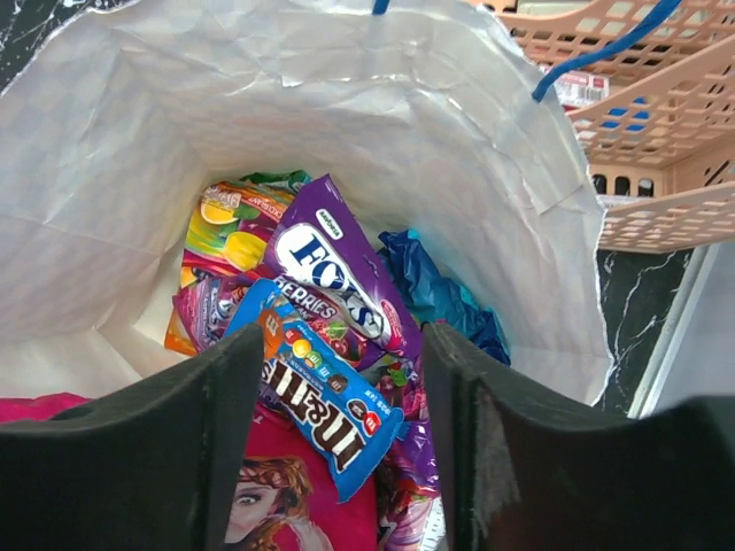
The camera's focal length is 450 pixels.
**Question:** whats closer to the camera pixel x=606, y=30 or the purple packet at x=333, y=270
Answer in JSON.
**Answer:** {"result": "purple packet at x=333, y=270"}

**Question:** Between the bag at x=138, y=149 and pixel x=458, y=203, which is nearer the lens? Answer in JSON.
**Answer:** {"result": "bag at x=138, y=149"}

**Question:** What's the z-distance of pixel x=516, y=511 from the camera? In m, please. Answer in JSON.
**Answer:** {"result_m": 0.068}

